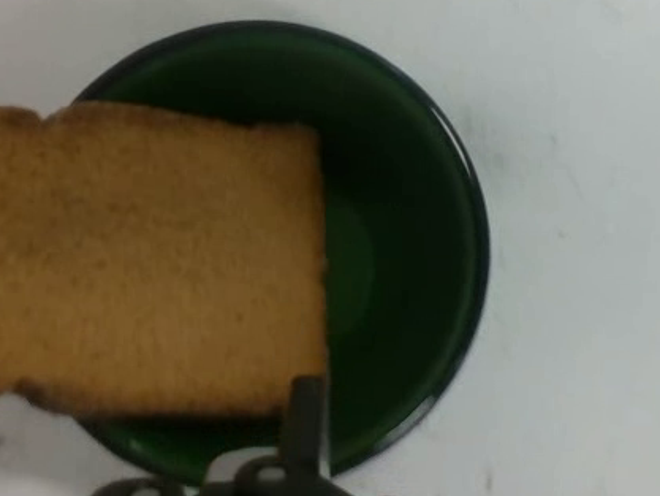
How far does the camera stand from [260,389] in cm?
32.4

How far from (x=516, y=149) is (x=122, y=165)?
151 millimetres

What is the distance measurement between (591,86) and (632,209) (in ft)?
0.166

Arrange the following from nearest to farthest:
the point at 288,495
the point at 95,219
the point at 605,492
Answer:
the point at 288,495, the point at 95,219, the point at 605,492

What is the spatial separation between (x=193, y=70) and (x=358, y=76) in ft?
0.183

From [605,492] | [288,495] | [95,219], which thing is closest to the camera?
[288,495]

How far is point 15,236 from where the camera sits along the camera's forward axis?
294 millimetres

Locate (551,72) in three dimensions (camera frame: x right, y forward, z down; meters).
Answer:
(0.086, 0.369, -0.069)

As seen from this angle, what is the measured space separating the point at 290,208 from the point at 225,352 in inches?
2.18

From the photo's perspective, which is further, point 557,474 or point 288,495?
point 557,474

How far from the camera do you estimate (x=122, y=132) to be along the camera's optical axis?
1.017 feet

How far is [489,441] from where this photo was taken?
1.180ft

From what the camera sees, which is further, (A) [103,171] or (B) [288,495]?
(A) [103,171]

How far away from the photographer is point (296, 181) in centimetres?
34.0

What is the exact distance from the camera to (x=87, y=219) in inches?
11.95

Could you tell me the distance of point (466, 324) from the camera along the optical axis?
310 millimetres

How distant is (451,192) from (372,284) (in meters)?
0.059

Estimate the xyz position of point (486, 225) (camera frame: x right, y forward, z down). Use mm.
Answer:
(51, 312, -7)

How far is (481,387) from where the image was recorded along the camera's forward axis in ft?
1.185

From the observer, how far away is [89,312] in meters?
0.302

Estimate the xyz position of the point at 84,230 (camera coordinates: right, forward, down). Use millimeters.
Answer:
(-76, 303, -5)

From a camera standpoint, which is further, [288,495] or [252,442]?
[252,442]

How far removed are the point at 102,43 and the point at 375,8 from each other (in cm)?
10.8
